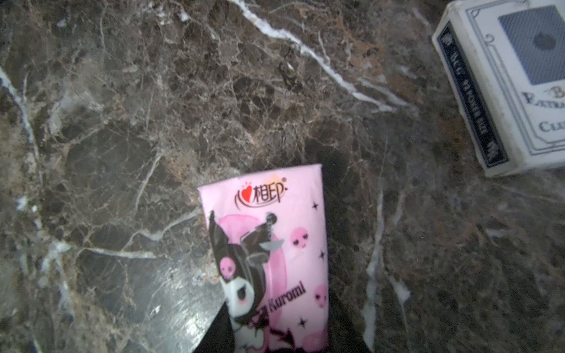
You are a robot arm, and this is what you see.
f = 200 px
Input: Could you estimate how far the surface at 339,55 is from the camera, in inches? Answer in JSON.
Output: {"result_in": 5.1}
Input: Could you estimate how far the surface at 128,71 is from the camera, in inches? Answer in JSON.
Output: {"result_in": 5.7}
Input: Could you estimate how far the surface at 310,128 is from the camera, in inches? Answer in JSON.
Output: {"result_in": 4.7}
